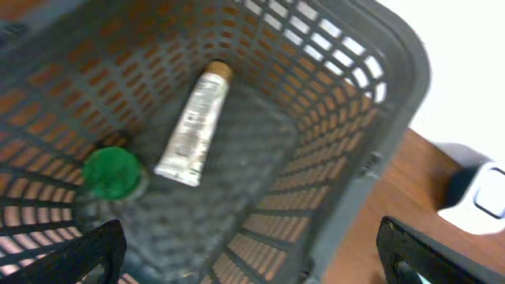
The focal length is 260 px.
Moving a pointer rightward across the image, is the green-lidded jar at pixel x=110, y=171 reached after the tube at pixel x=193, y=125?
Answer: no
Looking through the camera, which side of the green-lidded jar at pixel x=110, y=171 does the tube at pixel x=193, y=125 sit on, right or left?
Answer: right
